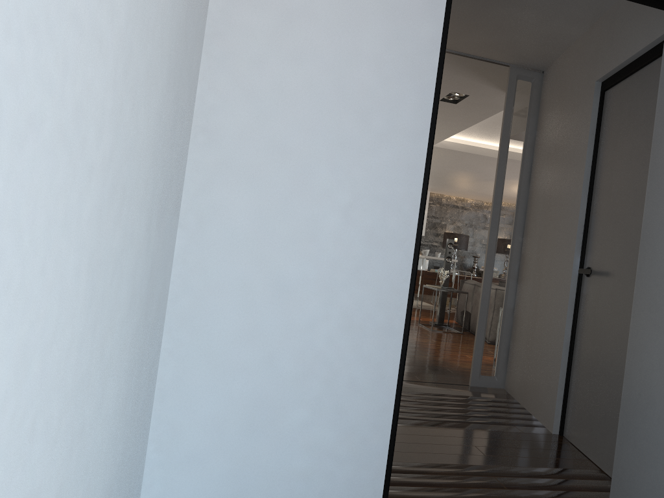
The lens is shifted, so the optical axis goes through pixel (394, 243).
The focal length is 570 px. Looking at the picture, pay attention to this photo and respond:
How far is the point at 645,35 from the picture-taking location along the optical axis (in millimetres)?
2824

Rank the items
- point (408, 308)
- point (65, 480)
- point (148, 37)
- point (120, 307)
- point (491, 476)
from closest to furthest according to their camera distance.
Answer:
point (65, 480)
point (148, 37)
point (120, 307)
point (408, 308)
point (491, 476)

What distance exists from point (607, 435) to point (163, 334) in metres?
2.14

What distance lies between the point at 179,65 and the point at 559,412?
2.84m

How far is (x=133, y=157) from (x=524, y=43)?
11.5ft

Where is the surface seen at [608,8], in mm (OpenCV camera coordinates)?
(1243, -1366, 3313)

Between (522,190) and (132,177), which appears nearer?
(132,177)

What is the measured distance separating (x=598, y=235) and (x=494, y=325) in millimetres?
1459

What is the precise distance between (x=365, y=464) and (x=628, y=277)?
63.8 inches

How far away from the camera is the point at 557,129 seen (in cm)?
397

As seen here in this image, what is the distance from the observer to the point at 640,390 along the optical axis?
2.09 metres

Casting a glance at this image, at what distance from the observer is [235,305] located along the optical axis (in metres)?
1.81

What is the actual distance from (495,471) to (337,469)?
0.99 meters

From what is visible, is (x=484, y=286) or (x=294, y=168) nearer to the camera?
(x=294, y=168)

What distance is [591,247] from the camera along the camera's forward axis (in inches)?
129

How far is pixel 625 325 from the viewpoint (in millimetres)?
2753

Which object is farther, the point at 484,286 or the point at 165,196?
the point at 484,286

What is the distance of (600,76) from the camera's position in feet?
10.9

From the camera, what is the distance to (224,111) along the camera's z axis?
1.80m

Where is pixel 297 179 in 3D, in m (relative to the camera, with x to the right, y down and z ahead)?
(-0.31, -0.21, 1.86)

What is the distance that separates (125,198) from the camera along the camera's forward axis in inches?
39.1

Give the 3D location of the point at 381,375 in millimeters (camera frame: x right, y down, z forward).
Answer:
(-45, 446, 1931)

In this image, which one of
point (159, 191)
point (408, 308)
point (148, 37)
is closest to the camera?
point (148, 37)
